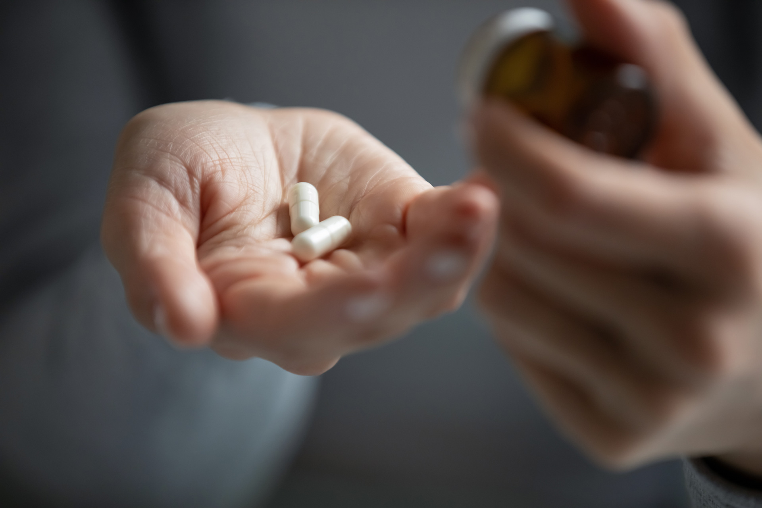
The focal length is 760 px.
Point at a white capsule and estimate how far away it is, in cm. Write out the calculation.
Location: (321, 238)
Edge pixels: (293, 254), (350, 223)
Size in the image = √((350 - 293)² + (254 - 223)²) = 65 px
Real size ≈ 2.0 cm
Distance = focal length × real size / size in the image = 760 × 2.0 / 65 = 23.4 cm
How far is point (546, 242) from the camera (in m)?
0.164
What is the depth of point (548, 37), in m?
0.167
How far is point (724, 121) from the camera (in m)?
0.165
